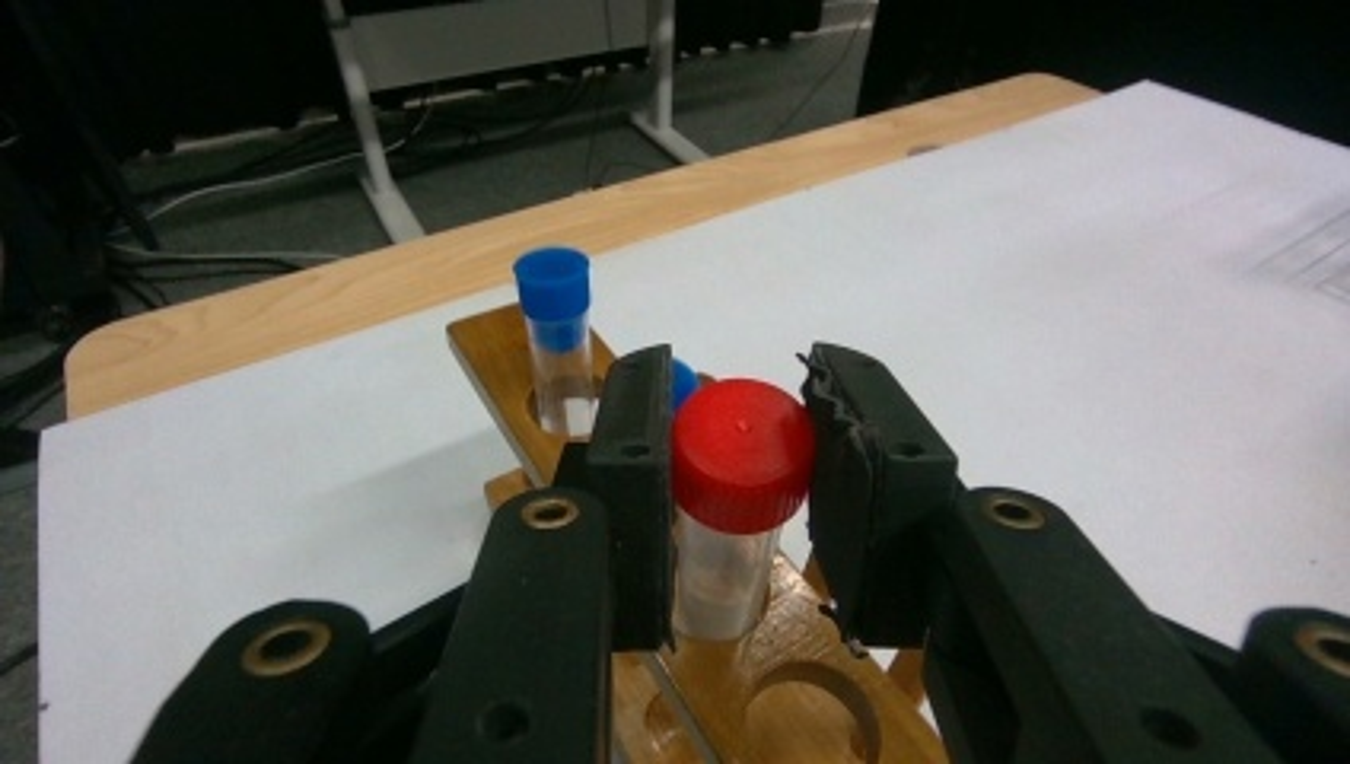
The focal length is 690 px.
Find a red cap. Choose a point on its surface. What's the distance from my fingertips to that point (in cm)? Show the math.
Where the fingertips would meet: at (733, 429), depth: about 11.4 cm
Red cap: at (743, 437), depth: about 9.1 cm
Forward = object depth - fingertip depth = 9.1 - 11.4 = -2.3 cm
Right of the fingertips: about -0.1 cm
Down from the fingertips: about 0.0 cm
Total distance = sqrt(forward^2 + right^2 + down^2) = sqrt((-2.3)^2 + (-0.1)^2 + 0.0^2) = 2.3 cm
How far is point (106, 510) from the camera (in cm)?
24.3
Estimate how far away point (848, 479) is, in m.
0.081
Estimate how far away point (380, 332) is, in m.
0.320
